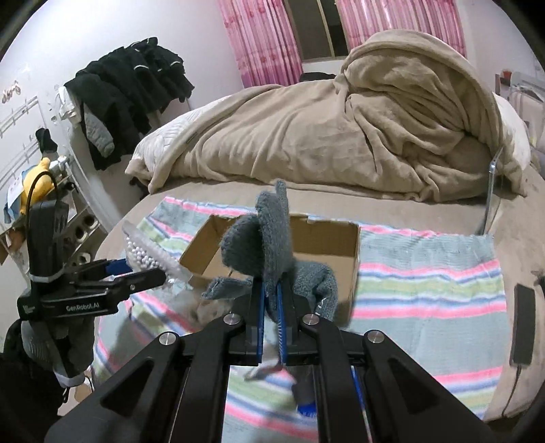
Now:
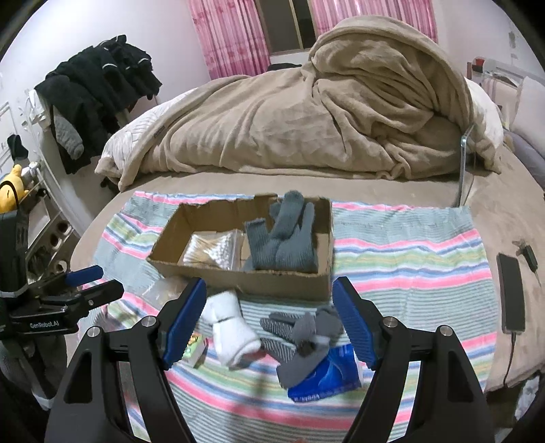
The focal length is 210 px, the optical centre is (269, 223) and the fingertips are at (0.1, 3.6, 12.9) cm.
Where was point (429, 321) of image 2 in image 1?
[440, 351]
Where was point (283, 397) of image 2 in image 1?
[294, 412]
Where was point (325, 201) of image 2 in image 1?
[354, 226]
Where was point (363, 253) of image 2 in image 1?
[386, 278]
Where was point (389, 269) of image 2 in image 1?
[409, 297]
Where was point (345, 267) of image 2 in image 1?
[367, 292]
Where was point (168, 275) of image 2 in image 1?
[194, 285]
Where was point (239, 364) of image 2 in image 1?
[255, 376]
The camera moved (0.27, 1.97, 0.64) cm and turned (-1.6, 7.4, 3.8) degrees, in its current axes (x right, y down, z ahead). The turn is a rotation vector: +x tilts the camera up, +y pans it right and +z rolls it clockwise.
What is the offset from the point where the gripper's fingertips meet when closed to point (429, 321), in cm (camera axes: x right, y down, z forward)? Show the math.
Same point in image 1: (440, 351)
Lens distortion: too large to triangulate
Depth ~ 18.7 cm
Right of the camera ~ 20.3 cm
Down from the camera ~ 12.5 cm
Offset = (right, down, depth) - fingertips = (20.3, 12.5, 18.7) - (0.1, 3.6, 12.9) = (20.2, 8.9, 5.8) cm
Between the fingers? no
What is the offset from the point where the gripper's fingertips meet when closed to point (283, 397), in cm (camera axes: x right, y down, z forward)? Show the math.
Same point in image 1: (294, 412)
Lens distortion: too large to triangulate
Depth ~ 16.1 cm
Right of the camera ~ 1.5 cm
Down from the camera ~ 18.0 cm
Offset = (right, down, depth) - fingertips = (1.5, 18.0, 16.1) - (0.1, 3.6, 12.9) = (1.4, 14.4, 3.2) cm
Between the fingers? no
